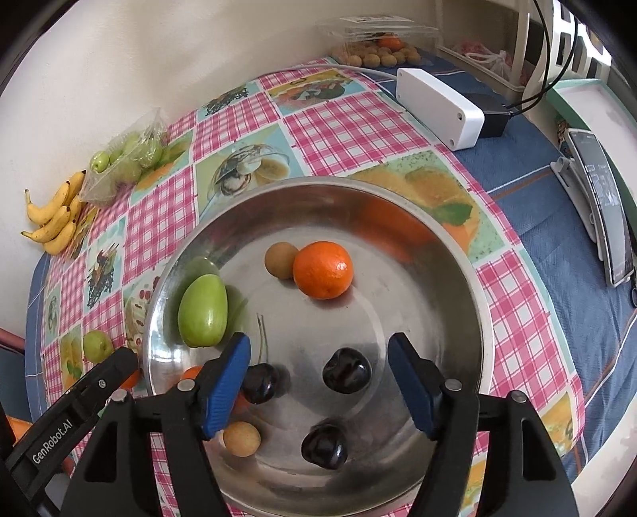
**Question:** Not the length, the width: how wide is the orange at column 321, row 268?
**Answer:** roughly 3.7cm

**Question:** what is distance of the steel bowl to the camera
**Answer:** roughly 15.1cm

